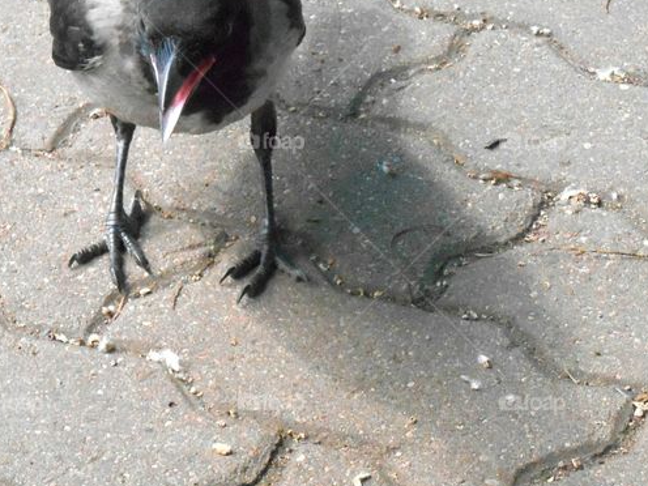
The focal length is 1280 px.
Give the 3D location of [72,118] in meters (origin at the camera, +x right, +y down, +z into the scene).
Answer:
(-0.71, -0.35, 3.57)

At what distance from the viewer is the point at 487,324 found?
3074 mm

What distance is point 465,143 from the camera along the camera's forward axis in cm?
352

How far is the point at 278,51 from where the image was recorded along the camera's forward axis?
9.86 ft

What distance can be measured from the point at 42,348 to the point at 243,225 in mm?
637

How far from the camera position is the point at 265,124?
3215 mm

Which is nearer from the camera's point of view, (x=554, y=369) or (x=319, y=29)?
(x=554, y=369)

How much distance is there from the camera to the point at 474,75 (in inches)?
145

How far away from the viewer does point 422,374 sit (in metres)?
2.96

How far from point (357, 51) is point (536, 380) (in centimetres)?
124

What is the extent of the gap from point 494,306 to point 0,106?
150 cm

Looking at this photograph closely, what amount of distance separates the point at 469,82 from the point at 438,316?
0.87 m

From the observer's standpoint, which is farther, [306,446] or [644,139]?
[644,139]

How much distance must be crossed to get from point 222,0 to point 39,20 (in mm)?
1312

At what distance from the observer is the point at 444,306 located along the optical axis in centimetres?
312

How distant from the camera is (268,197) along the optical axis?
3213 mm

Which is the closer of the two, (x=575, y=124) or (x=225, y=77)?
(x=225, y=77)

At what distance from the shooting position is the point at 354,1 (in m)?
3.88

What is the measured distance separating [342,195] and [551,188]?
1.79 ft

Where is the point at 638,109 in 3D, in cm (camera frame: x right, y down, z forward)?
(87, -37, 360)

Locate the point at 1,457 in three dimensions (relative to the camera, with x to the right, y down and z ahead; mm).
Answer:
(-695, 464, 2758)
